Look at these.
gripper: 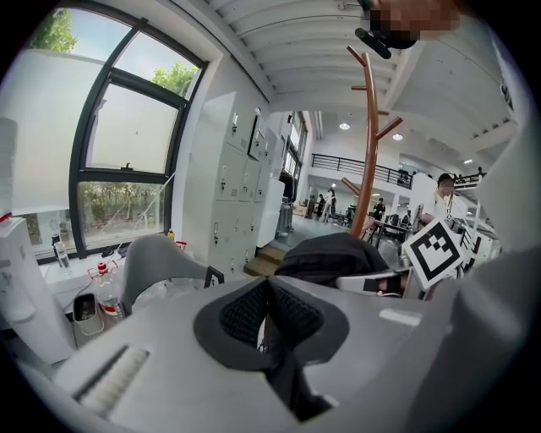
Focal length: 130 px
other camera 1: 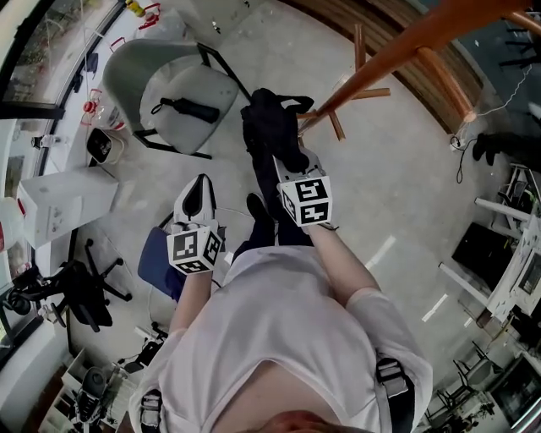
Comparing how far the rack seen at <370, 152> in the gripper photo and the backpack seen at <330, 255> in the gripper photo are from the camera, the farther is the rack.
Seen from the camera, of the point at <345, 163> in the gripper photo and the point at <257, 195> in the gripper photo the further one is the point at <345, 163> in the gripper photo.
